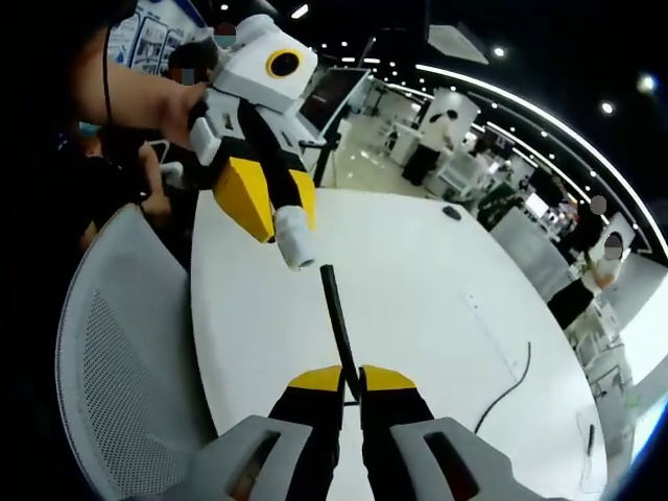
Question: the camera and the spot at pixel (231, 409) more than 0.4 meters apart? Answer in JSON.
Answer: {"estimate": false}

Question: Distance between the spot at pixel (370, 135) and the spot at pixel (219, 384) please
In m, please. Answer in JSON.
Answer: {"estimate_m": 5.27}

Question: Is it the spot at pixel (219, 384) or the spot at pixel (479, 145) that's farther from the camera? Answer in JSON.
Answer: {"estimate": "spot at pixel (479, 145)"}

